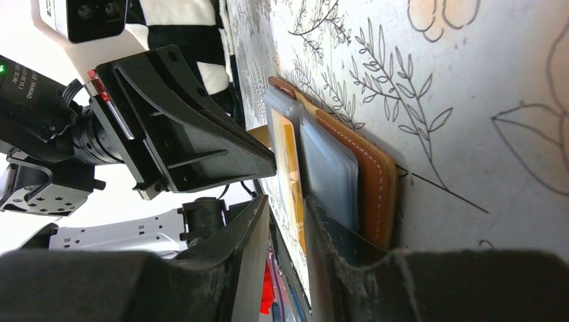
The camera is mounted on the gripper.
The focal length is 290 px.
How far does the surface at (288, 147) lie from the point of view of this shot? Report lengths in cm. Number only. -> 15.3
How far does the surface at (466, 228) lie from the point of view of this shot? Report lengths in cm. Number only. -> 6.1
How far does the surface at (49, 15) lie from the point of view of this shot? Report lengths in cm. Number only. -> 17.9
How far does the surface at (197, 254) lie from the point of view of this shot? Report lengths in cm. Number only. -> 7.2
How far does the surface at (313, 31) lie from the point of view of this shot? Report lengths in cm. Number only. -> 12.3
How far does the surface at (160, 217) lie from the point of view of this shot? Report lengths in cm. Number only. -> 48.7
